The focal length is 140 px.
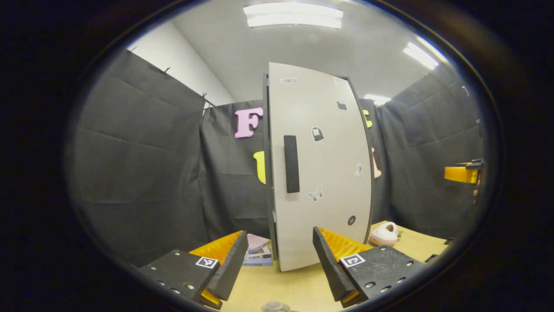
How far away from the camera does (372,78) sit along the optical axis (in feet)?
5.398

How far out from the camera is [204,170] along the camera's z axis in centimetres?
108.3

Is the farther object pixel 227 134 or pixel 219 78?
pixel 219 78

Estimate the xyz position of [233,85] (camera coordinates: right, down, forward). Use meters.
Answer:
(-0.906, -1.727, 2.472)

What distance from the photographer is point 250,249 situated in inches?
21.04

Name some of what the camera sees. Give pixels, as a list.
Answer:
- tabletop [281, 285]

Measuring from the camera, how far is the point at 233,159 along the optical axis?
1.132 m

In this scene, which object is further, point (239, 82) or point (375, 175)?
point (239, 82)

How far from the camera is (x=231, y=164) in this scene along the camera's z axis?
1.112 metres

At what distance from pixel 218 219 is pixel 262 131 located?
3.165 feet

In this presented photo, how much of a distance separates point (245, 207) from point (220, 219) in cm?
26.7

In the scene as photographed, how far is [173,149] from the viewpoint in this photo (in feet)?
2.710

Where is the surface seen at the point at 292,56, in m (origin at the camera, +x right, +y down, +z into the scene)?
(0.261, -1.859, 1.658)

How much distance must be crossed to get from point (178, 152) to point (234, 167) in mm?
490

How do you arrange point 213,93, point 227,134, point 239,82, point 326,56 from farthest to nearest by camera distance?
point 239,82 → point 213,93 → point 326,56 → point 227,134

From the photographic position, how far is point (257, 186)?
41.28 inches

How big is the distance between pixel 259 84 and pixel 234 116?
5.748 ft

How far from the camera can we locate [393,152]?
0.918 meters
